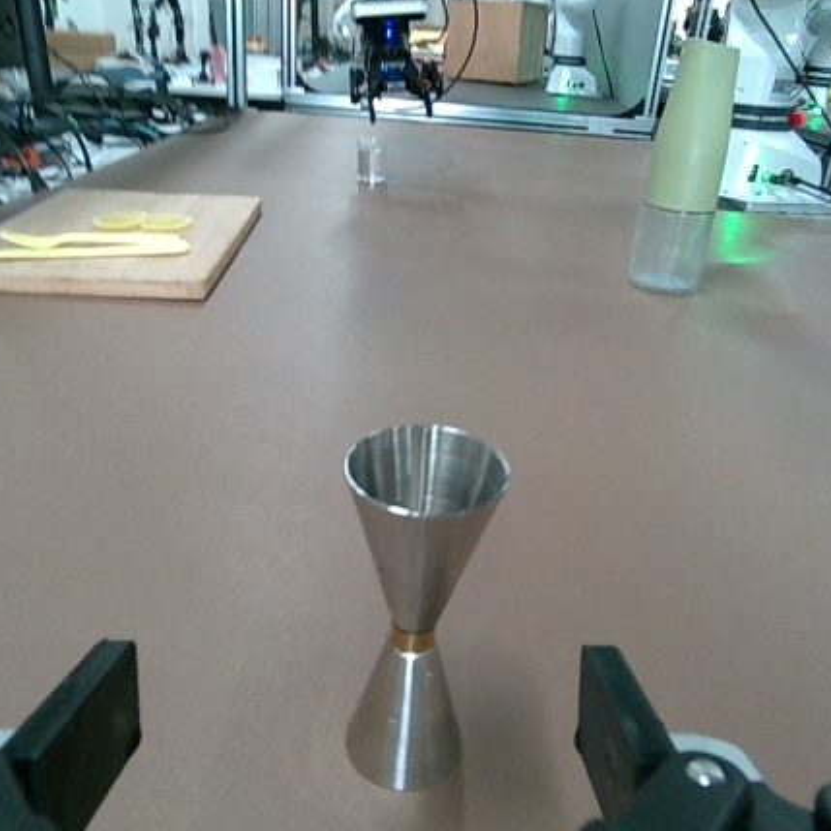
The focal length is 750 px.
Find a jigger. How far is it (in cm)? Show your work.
Pixel: (427, 483)
Edge pixels: (427, 427), (427, 785)
Size in the image = 785 - 427 = 358 px
Real size ≈ 12.2 cm
Depth = focal length * real size / size in the image = 750 * 12.2 / 358 = 25.6 cm
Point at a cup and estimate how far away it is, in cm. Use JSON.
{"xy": [370, 173], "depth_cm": 116.3}
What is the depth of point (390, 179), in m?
1.199
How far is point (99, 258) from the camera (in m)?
0.677
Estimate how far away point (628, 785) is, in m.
0.115
